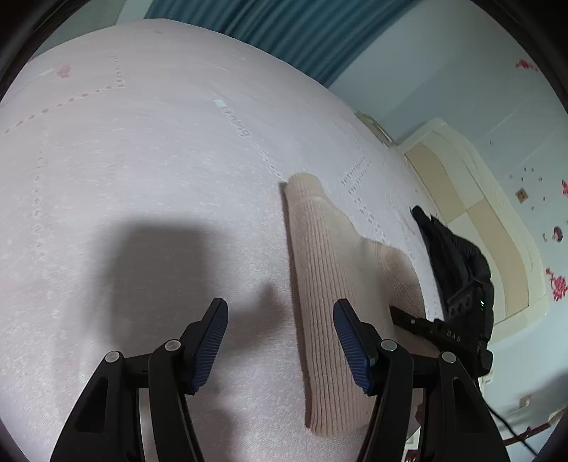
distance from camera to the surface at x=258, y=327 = 18.2 cm.
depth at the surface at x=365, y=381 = 6.7 cm.
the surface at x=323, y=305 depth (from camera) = 19.6 cm.
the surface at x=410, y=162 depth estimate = 151.8 cm.
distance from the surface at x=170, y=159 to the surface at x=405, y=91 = 257.4 cm.
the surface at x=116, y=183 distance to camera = 16.5 cm.
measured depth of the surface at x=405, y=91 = 162.1 cm.
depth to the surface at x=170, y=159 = 21.9 cm.
